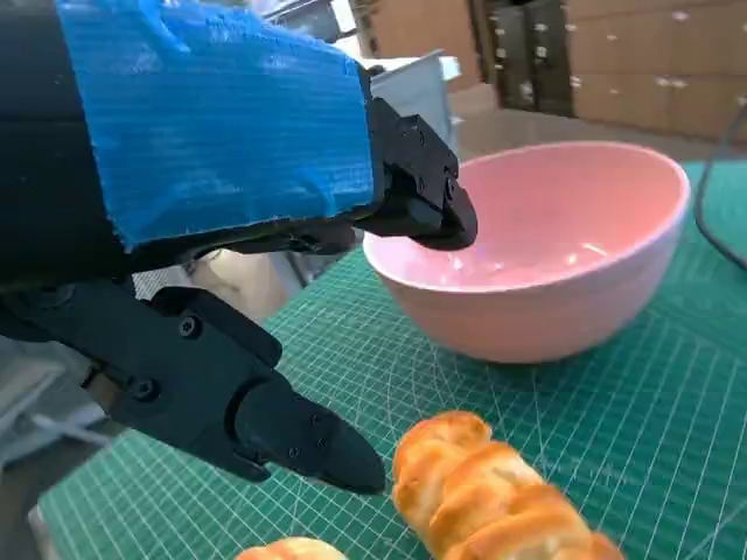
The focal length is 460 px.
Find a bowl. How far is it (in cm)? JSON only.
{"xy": [579, 218], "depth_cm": 34.1}
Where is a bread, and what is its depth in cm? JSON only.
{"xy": [475, 504], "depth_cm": 18.1}
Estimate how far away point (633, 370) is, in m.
0.270
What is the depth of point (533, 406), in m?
0.271
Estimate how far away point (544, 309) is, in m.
0.228
